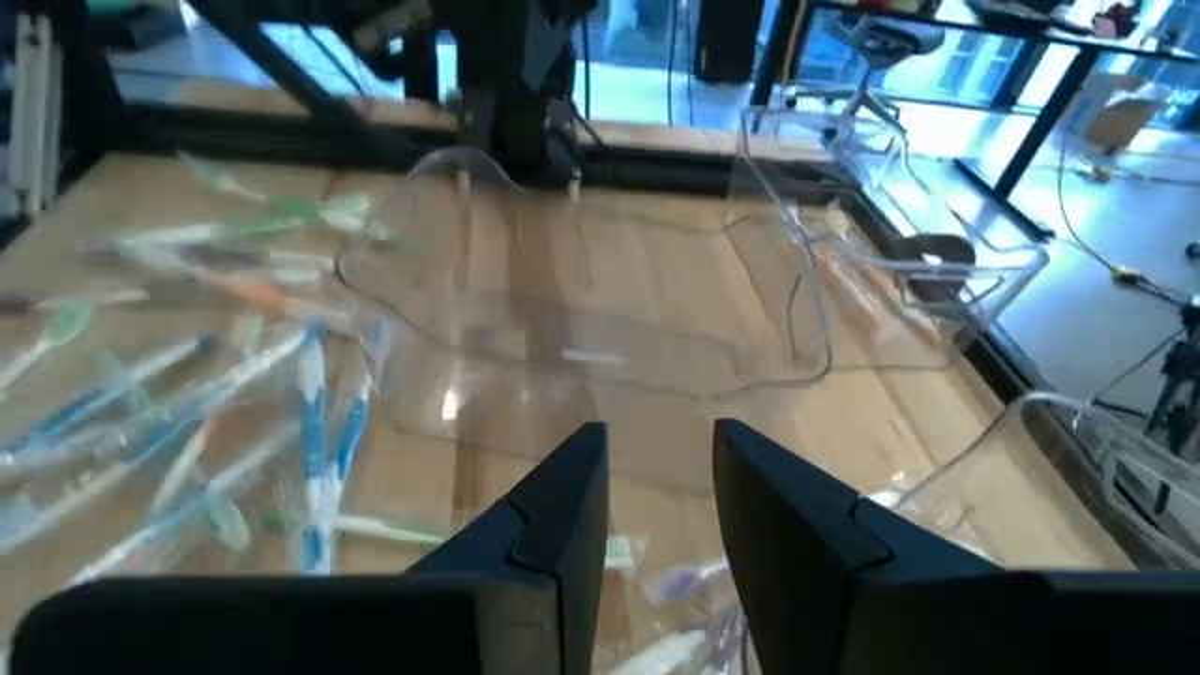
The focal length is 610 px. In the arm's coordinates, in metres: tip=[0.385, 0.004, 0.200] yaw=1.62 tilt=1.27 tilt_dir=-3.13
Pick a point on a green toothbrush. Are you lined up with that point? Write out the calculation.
Green toothbrush: at (64, 329)
Spot straight below the gripper: below the image
Offset right in the image ~ -0.322 m
Offset up in the image ~ 0.213 m
Image right, in the arm's axes = (cos(yaw), sin(yaw)) = (cos(1.62), sin(1.62)) = (-0.049, 0.999)
Image up, in the arm's axes = (-sin(yaw), cos(yaw)) = (-0.999, -0.049)
Move = offset right * image right + offset up * image up = -0.322 * (-0.049, 0.999) + 0.213 * (-0.999, -0.049) = (-0.197, -0.332) m
Goal = tip + move = (0.385, 0.004) + (-0.197, -0.332) = (0.188, -0.328) m
Length of the move = sqrt((-0.197)**2 + (-0.332)**2) = 0.386 m
Lined up (within 0.02 m)? 0.386 >= 0.02, so no
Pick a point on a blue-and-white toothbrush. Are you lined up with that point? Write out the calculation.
Blue-and-white toothbrush: at (310, 368)
Spot straight below the gripper: below the image
Offset right in the image ~ -0.166 m
Offset up in the image ~ 0.186 m
Image right, in the arm's axes = (cos(yaw), sin(yaw)) = (cos(1.62), sin(1.62)) = (-0.049, 0.999)
Image up, in the arm's axes = (-sin(yaw), cos(yaw)) = (-0.999, -0.049)
Move = offset right * image right + offset up * image up = -0.166 * (-0.049, 0.999) + 0.186 * (-0.999, -0.049) = (-0.178, -0.175) m
Goal = tip + move = (0.385, 0.004) + (-0.178, -0.175) = (0.207, -0.171) m
Length of the move = sqrt((-0.178)**2 + (-0.175)**2) = 0.250 m
Lined up (within 0.02 m)? 0.250 >= 0.02, so no
